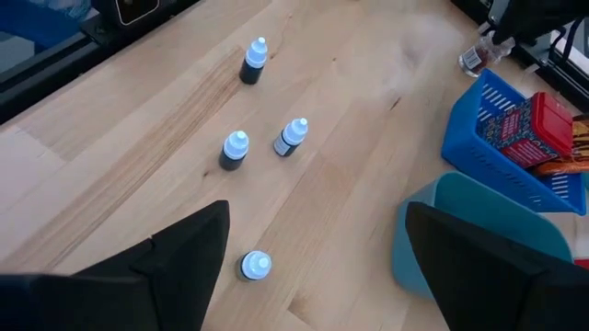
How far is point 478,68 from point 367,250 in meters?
0.33

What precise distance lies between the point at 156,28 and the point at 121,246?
0.641 feet

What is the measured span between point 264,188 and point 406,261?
0.427 feet

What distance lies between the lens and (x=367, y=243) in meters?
0.27

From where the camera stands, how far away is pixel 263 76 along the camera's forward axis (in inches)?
11.64

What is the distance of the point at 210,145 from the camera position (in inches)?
9.79

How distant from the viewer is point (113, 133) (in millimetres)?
225

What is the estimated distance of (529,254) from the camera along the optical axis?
66 millimetres

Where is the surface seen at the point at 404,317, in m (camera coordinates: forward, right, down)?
(0.252, 0.095, 0.131)

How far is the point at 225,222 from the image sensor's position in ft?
0.33

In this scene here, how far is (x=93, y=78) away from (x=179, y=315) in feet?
0.77

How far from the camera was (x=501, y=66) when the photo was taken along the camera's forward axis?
1.546 ft

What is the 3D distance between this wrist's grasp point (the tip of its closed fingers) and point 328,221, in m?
0.16

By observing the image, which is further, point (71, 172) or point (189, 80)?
point (189, 80)

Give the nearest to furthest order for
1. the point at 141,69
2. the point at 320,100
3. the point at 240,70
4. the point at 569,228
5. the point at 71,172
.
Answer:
the point at 71,172, the point at 141,69, the point at 240,70, the point at 320,100, the point at 569,228

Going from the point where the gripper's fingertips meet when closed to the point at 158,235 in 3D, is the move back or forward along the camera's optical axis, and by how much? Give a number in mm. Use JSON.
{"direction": "back", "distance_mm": 33}

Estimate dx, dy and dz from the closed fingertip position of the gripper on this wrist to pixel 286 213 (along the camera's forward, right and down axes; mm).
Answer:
(141, -16, 23)

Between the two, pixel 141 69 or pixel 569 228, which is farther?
pixel 569 228

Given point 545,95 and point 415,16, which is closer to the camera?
point 545,95

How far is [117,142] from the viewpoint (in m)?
0.22

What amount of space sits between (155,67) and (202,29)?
0.214ft

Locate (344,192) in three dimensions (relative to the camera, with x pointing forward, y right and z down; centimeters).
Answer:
(27.8, 4.8, 2.7)

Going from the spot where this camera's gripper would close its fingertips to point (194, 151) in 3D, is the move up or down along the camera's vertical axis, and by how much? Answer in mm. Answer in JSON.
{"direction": "up", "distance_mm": 29}

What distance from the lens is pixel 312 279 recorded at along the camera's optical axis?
237mm

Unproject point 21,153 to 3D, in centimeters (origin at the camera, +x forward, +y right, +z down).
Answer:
(20.0, -18.2, -0.7)

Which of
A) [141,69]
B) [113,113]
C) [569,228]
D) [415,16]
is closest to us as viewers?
[113,113]

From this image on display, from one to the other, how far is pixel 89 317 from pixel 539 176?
40.7cm
